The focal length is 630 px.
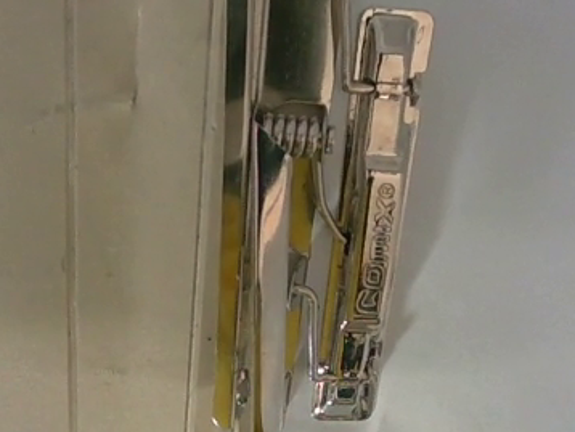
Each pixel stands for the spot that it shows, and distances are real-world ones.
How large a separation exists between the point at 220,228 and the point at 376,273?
1.02 inches

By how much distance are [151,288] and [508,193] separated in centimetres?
5.9

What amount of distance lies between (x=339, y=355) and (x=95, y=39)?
0.062 metres

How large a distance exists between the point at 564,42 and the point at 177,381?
0.081 meters

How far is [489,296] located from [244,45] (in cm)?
5.9

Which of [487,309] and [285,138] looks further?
[487,309]

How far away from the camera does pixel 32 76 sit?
8.7 centimetres

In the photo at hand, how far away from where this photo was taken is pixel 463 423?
11.5 cm

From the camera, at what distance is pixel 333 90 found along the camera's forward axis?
90mm

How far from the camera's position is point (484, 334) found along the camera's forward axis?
110 mm

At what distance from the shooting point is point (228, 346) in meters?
0.099

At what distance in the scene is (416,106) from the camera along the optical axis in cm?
9.5

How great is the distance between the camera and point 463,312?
108 millimetres

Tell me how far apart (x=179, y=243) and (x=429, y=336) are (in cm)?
4.6

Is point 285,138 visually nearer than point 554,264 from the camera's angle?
Yes

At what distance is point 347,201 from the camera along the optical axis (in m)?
0.096

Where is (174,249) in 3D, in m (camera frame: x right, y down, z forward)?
(-0.018, 0.005, 0.097)

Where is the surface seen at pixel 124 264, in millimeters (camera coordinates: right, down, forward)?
(-25, 8, 96)

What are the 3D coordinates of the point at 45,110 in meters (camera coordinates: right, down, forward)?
(-0.034, -0.015, 0.088)

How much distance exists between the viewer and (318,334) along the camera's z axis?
0.103m
